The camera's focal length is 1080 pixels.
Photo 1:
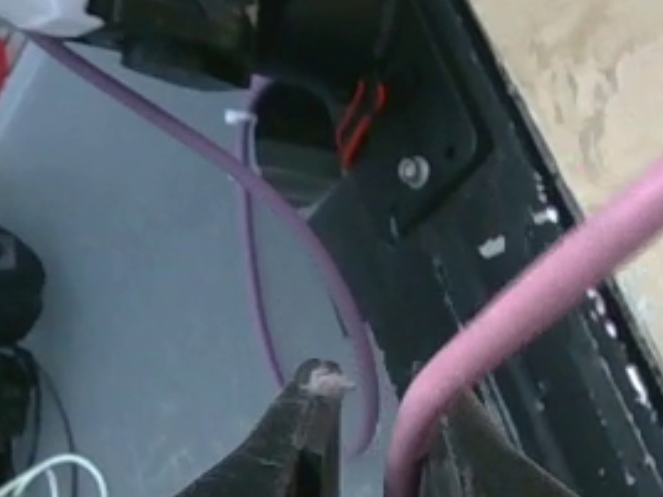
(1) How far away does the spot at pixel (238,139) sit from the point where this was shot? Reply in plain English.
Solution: Along the camera's viewing axis, the spot at pixel (238,139) is 57.1 centimeters out.
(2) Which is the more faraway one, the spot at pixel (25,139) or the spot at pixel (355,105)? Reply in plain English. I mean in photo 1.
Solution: Ranking the spot at pixel (25,139) and the spot at pixel (355,105) by depth, the farther comes out as the spot at pixel (25,139).
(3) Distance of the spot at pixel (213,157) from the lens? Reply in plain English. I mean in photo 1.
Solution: The photo places the spot at pixel (213,157) at a depth of 42.4 centimeters.
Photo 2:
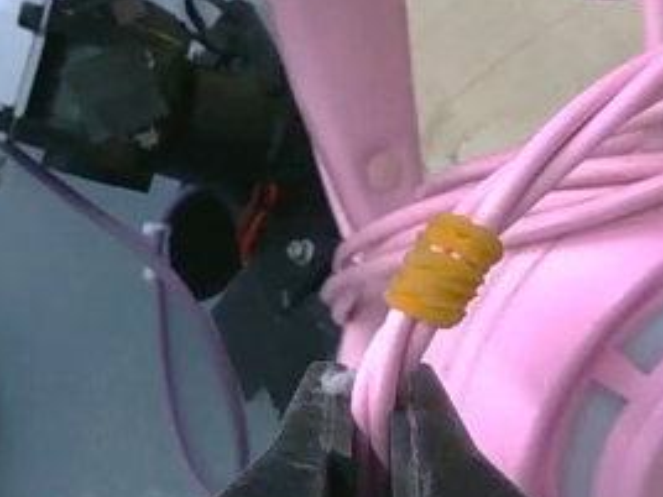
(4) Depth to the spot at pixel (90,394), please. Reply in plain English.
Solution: By my estimate, the spot at pixel (90,394) is 69.0 centimeters from the camera.
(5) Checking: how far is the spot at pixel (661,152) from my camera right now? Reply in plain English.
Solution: Seen from the camera, the spot at pixel (661,152) lies at a depth of 17.5 centimeters.
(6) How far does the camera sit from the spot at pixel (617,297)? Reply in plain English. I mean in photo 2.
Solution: The camera sees the spot at pixel (617,297) at a depth of 16.5 centimeters.
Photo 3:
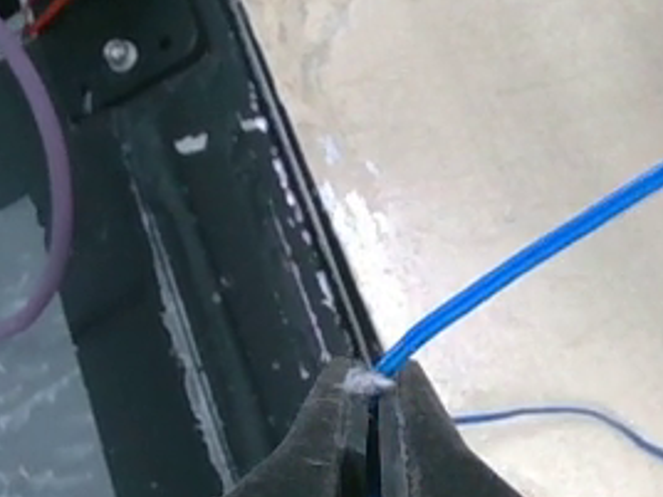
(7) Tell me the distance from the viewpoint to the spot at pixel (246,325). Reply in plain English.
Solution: In this image, the depth of the spot at pixel (246,325) is roughly 41.7 centimeters.
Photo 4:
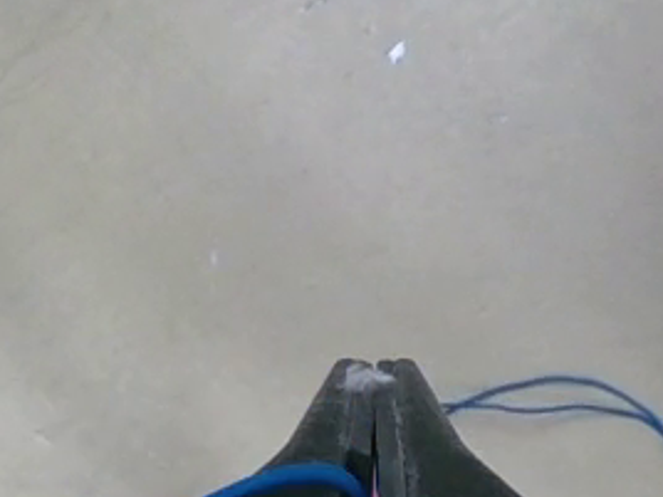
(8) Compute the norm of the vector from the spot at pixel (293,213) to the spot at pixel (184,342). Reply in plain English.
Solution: The 3D distance between the spot at pixel (293,213) and the spot at pixel (184,342) comes to 5.3 centimeters.
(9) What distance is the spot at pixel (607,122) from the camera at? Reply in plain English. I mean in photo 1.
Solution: From the lens, the spot at pixel (607,122) is about 39.1 centimeters away.
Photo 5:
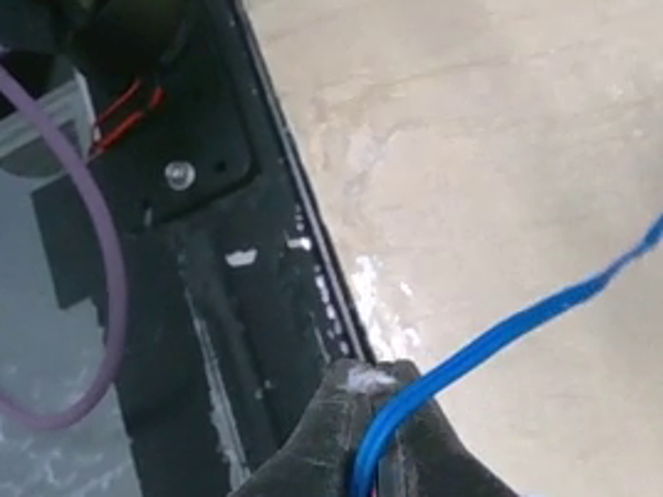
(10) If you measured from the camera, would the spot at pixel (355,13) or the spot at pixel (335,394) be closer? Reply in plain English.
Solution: Of the two, the spot at pixel (355,13) and the spot at pixel (335,394), the one nearest the camera is the spot at pixel (335,394).
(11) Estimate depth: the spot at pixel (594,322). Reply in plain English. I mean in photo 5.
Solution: The distance from the camera to the spot at pixel (594,322) is 42.3 centimeters.
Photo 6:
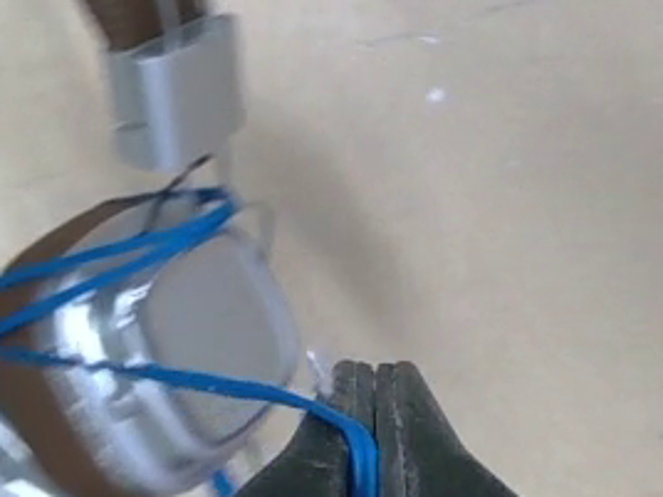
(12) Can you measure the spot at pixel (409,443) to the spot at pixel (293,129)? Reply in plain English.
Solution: The spot at pixel (409,443) and the spot at pixel (293,129) are 31.7 centimeters apart.
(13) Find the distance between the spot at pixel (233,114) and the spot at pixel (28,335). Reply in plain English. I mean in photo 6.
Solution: The direct distance between the spot at pixel (233,114) and the spot at pixel (28,335) works out to 7.2 centimeters.
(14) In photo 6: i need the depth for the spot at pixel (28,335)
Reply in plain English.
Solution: The distance between the camera and the spot at pixel (28,335) comes out to 25.7 centimeters.
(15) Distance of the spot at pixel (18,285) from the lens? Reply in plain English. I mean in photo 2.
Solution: In camera coordinates, the spot at pixel (18,285) has a depth of 80.5 centimeters.
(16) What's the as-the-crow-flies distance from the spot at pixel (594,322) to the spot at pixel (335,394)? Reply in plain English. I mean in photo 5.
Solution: The vector from the spot at pixel (594,322) to the spot at pixel (335,394) has a length of 31.5 centimeters.
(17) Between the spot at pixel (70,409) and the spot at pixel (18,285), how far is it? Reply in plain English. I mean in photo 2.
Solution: The real-world distance between the spot at pixel (18,285) and the spot at pixel (70,409) is approximately 14.0 centimeters.
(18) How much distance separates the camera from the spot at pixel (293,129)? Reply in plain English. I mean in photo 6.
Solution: Along the camera's viewing axis, the spot at pixel (293,129) is 41.7 centimeters out.
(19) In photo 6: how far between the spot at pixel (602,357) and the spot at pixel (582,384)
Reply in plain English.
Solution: The actual distance between the spot at pixel (602,357) and the spot at pixel (582,384) is close to 1.3 centimeters.
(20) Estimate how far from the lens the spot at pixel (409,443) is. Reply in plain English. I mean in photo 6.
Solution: The photo places the spot at pixel (409,443) at a depth of 10.8 centimeters.
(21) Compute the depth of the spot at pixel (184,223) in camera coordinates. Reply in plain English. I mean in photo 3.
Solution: The distance between the camera and the spot at pixel (184,223) comes out to 43.6 centimeters.
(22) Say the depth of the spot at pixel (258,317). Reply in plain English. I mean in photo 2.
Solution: The spot at pixel (258,317) has a depth from the camera of 57.0 centimeters.
